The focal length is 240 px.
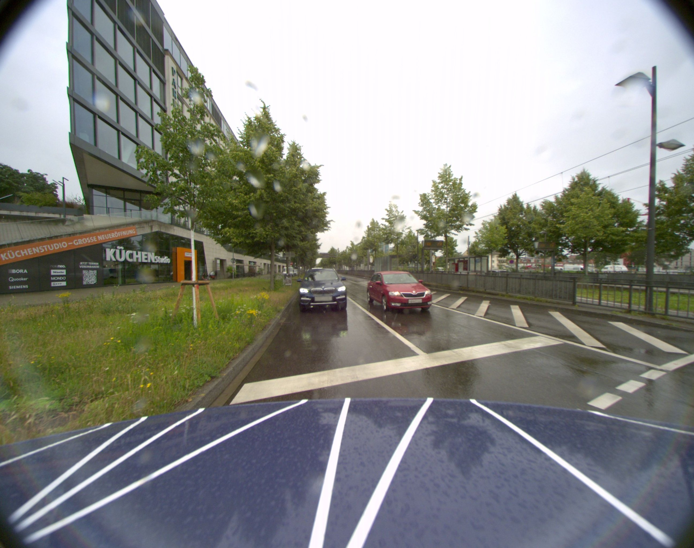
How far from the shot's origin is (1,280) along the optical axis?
12898mm

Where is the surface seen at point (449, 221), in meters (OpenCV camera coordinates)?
(6.43, -3.52, 15.43)

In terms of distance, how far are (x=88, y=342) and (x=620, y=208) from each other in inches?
1751

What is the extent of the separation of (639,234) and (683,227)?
2.54 m

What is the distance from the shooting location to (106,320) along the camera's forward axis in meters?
6.42

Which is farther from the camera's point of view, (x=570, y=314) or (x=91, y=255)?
(x=91, y=255)

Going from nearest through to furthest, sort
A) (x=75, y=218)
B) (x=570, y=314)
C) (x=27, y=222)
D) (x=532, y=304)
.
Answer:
(x=570, y=314) < (x=532, y=304) < (x=27, y=222) < (x=75, y=218)

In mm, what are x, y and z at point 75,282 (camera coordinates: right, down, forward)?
(-18613, 363, 16618)

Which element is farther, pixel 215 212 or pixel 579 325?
pixel 579 325

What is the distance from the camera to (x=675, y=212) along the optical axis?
20.9 metres

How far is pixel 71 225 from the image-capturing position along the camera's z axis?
18.6 meters

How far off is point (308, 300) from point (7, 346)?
6.41 meters

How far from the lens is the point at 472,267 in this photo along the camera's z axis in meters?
33.2

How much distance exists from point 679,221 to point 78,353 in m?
38.5

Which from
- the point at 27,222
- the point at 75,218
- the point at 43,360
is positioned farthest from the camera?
the point at 75,218

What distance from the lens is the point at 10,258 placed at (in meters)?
13.2

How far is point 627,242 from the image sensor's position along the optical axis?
27.8 metres

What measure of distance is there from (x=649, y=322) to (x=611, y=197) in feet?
102

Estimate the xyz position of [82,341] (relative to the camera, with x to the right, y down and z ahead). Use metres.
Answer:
(-4.90, 1.19, 4.49)

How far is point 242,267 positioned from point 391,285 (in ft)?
153

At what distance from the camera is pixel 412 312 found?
8.96 m

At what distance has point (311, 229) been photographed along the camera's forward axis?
938 inches

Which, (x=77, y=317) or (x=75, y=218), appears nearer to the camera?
(x=77, y=317)
